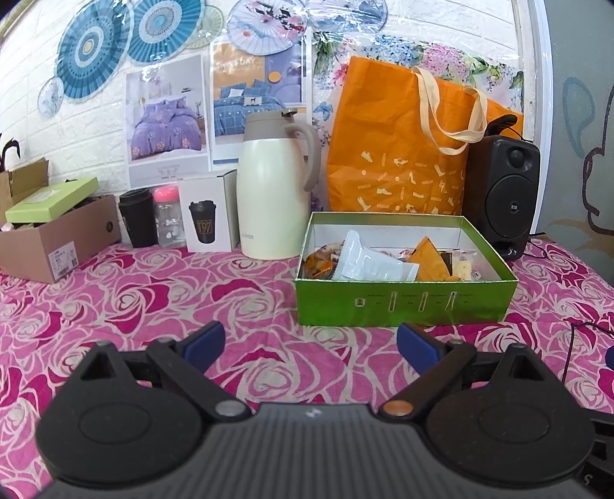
For the black cup seen at column 136, row 217 and the rose-print tablecloth seen at column 192, row 292, which is farther from the camera?
A) the black cup B) the rose-print tablecloth
A
What depth does the camera see the orange tote bag seen at column 407, row 142 at?
A) 27.8 centimetres B) 131.2 centimetres C) 78.2 centimetres D) 46.7 centimetres
D
For this image, determine the depth of the open green box seen at column 407, row 303.
A) 59.2 centimetres B) 16.8 centimetres C) 31.6 centimetres D) 111.2 centimetres
C
Which is nearer to us in this shot, the orange triangular pack seen at column 430, row 261 or the white cup carton seen at column 209, row 215?
A) the white cup carton B) the orange triangular pack
B
Distance of the pink-capped bottle seen at column 167, row 215 from camera < 40 centimetres?
A) Yes B) No
B
depth of the black speaker seen at column 503, row 192
A) 40.9 centimetres B) 70.4 centimetres
A
